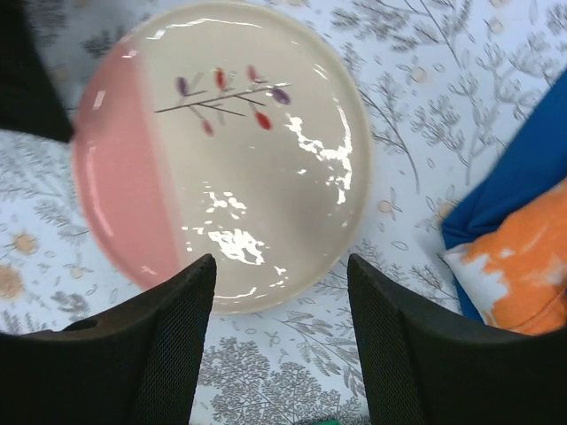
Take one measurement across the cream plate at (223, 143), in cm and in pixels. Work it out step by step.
Real size ~ 21.1 cm
Edge pixels: (74, 157), (371, 157)
Size in the image = 371 - 74 = 297 px
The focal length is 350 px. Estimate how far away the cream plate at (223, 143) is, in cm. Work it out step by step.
Distance = focal length * real size / size in the image = 350 * 21.1 / 297 = 24.9 cm
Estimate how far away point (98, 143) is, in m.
0.248
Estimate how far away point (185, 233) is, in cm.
25.8
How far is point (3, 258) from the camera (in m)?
0.277
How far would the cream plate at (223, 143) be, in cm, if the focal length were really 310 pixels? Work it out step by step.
Distance = focal length * real size / size in the image = 310 * 21.1 / 297 = 22.0 cm
